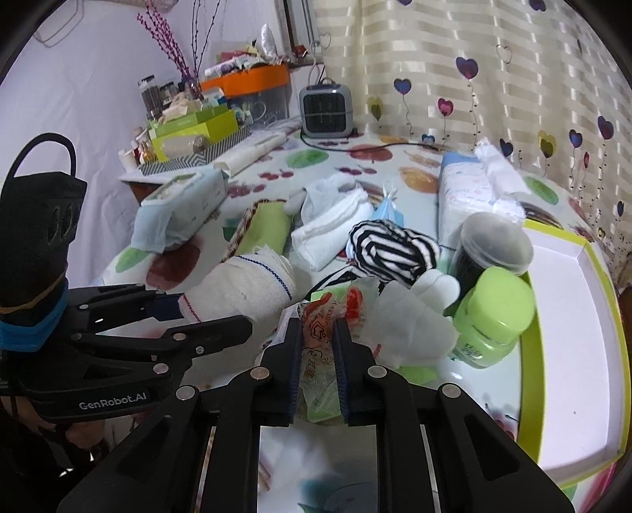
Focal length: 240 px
Q: Which one's nearer, the surface at (160, 256) or the surface at (311, 154)?
A: the surface at (160, 256)
Q: Compute the depth of the green-capped bottle at pixel (494, 312) in camera coordinates. Answer in cm.
A: approximately 11.3 cm
Q: Is the crinkled printed plastic packet at pixel (316, 336) less than 5 cm away from where the picture was taken?
A: no
Q: So how far away from us is the dark-lidded jar at pixel (492, 245) in this picture (cm)?
A: approximately 15.0 cm
Q: Tell me how far into the scene the surface at (271, 285) sits, measured from the camera. Answer in cm.
A: approximately 15.0 cm
